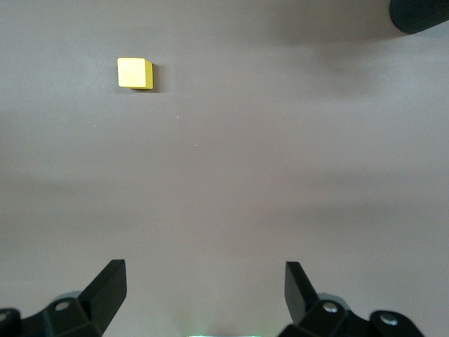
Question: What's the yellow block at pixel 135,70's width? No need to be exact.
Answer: I'd estimate 6 centimeters.

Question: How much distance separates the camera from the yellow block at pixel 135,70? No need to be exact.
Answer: Close to 48 centimeters.

